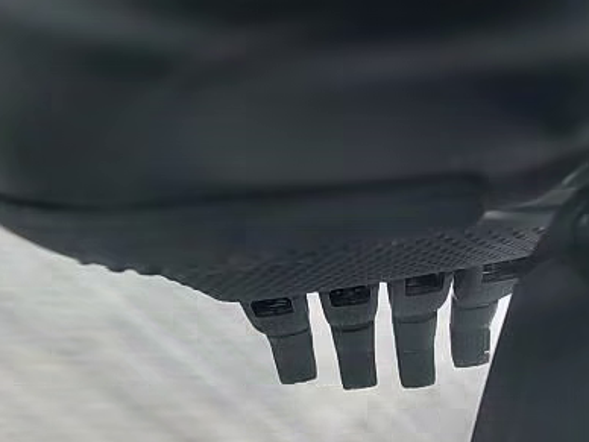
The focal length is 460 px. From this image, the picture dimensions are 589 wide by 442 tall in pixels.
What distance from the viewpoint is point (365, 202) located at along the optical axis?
63 millimetres

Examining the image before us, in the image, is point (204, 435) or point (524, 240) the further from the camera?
point (204, 435)

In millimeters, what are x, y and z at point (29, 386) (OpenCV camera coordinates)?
(-324, 207, 602)

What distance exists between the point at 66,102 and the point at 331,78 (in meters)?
0.030

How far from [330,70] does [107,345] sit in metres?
0.664

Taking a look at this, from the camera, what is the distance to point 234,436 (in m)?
0.698

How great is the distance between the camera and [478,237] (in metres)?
0.070

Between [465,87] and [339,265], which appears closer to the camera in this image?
[465,87]

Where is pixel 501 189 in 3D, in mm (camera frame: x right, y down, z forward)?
(29, -5, 61)

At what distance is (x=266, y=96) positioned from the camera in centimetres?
5.5

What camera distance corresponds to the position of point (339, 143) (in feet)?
0.192

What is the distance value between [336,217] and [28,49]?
3.8cm

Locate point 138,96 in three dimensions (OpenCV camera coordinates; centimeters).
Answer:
(-1.7, -1.3, 5.6)

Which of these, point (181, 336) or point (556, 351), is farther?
point (181, 336)

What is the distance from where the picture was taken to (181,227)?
0.224 ft

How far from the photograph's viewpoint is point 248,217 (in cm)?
6.6

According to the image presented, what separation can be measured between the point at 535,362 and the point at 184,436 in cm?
70.4

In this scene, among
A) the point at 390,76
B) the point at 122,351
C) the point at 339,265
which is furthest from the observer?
the point at 122,351

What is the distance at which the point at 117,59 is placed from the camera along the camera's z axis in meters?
0.054

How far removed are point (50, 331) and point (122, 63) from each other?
2.146ft

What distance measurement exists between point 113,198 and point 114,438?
2.204 feet

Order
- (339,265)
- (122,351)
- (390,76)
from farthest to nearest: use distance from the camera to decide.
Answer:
(122,351)
(339,265)
(390,76)

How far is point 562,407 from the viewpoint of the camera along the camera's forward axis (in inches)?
2.04
